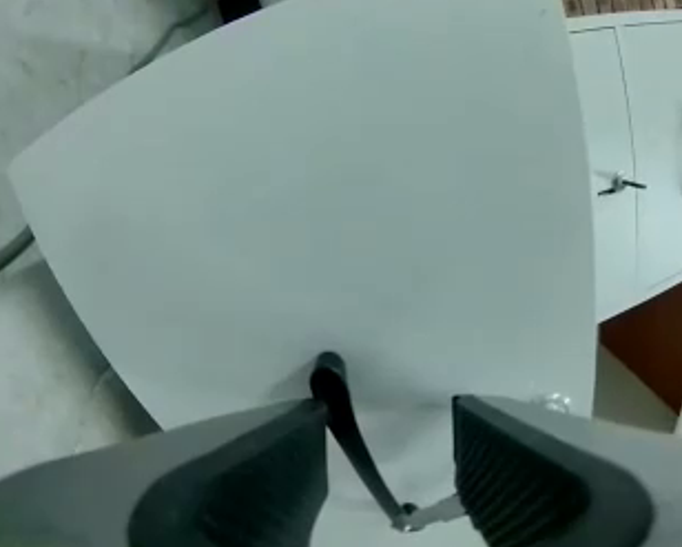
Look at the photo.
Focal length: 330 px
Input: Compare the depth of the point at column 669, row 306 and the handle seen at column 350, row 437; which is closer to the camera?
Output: handle seen at column 350, row 437
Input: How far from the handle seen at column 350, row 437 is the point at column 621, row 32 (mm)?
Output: 377
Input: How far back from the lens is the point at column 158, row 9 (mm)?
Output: 330
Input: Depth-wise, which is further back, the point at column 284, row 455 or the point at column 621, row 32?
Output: point at column 621, row 32
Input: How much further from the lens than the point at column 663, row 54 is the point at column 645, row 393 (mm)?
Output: 423
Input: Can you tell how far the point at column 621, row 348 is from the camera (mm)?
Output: 719
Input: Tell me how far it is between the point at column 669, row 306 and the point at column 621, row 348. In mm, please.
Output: 263
